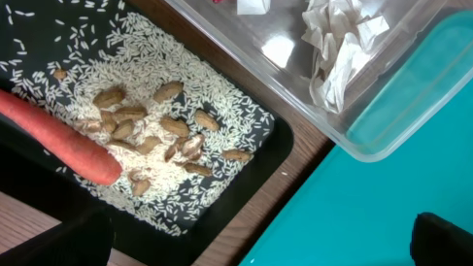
Would the hand remain short of the carrot near column 78, row 150 following a 7 centimeters forward move along its axis?
Answer: Yes.
To grab the carrot near column 78, row 150, do I steer left or right?
Answer: left
